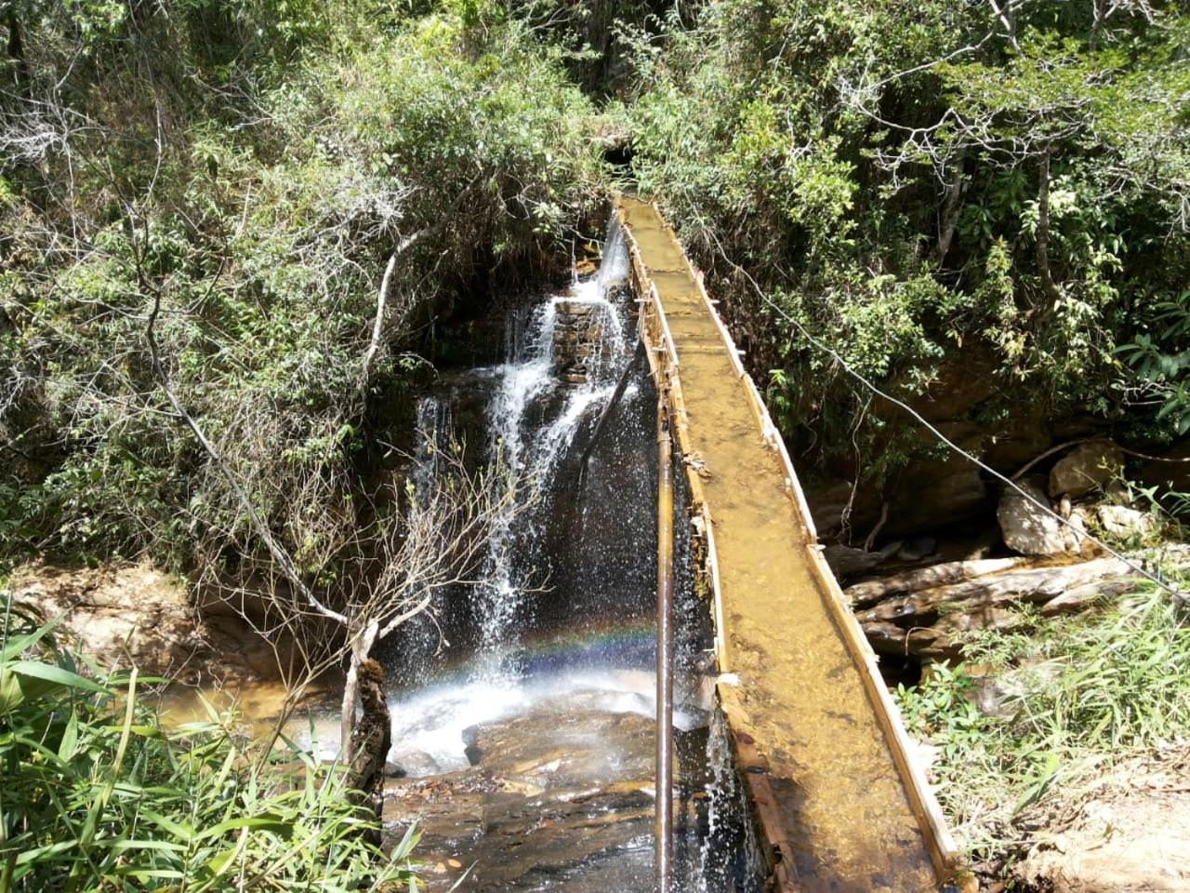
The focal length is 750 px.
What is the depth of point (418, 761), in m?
6.879
